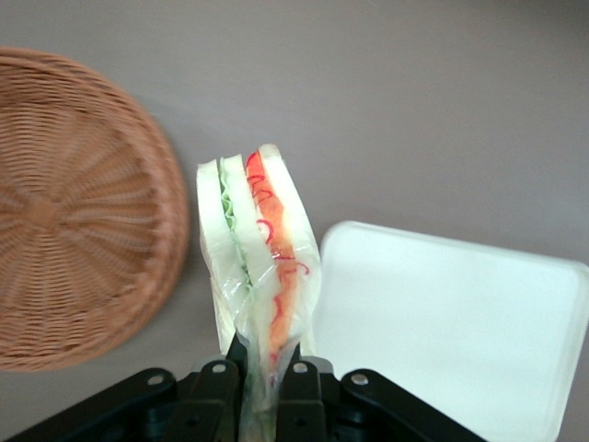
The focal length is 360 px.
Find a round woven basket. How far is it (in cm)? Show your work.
Position in the image: (95, 204)
Edge pixels: (94, 72), (94, 355)
Size in pixels = 355 - 72 = 283 px
Physical size ≈ 26.3 cm
Distance = focal length · physical size / size in pixels = 360 · 26.3 / 283 = 33.5 cm
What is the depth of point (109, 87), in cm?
31.5
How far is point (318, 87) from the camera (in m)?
0.399
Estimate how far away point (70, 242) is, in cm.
36.5
